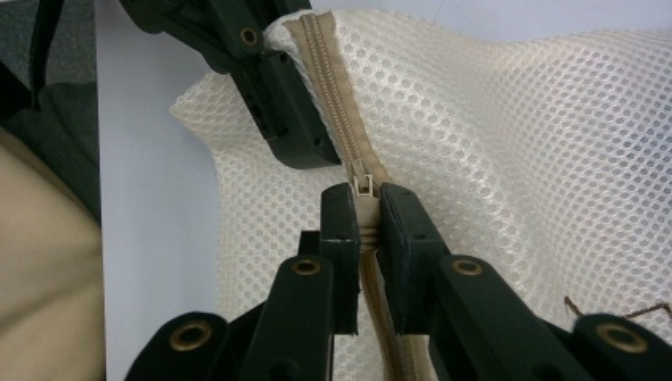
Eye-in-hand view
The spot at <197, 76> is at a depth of 7 in.
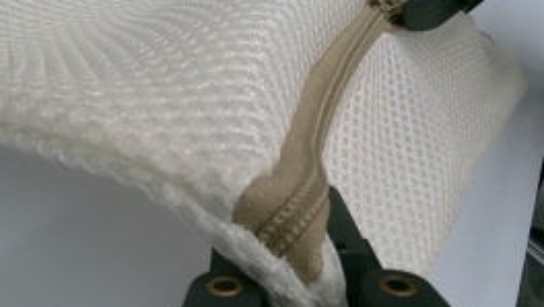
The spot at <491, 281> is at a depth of 7 in.
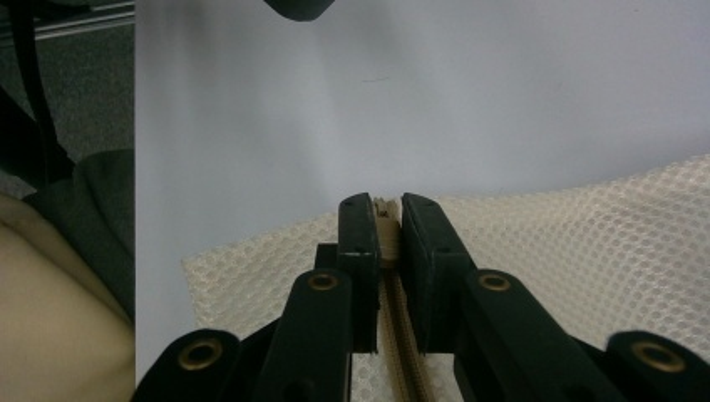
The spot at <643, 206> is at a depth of 5 in.
